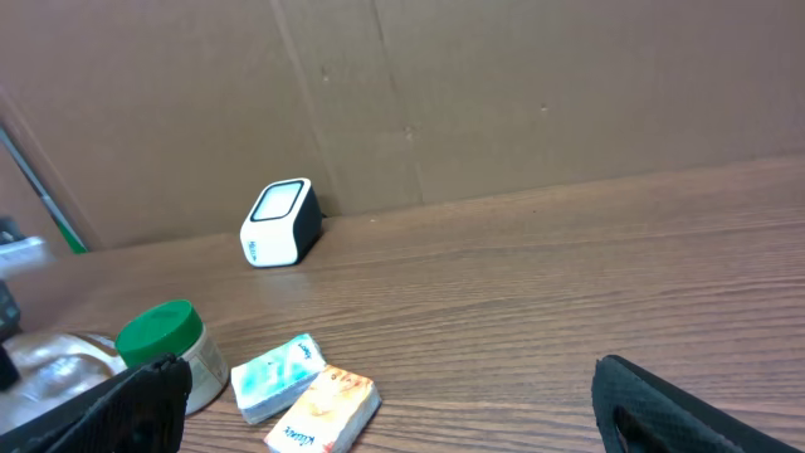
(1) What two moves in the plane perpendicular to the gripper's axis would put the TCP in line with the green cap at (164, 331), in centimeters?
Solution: 20 left and 15 down
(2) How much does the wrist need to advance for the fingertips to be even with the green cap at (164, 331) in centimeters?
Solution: 20
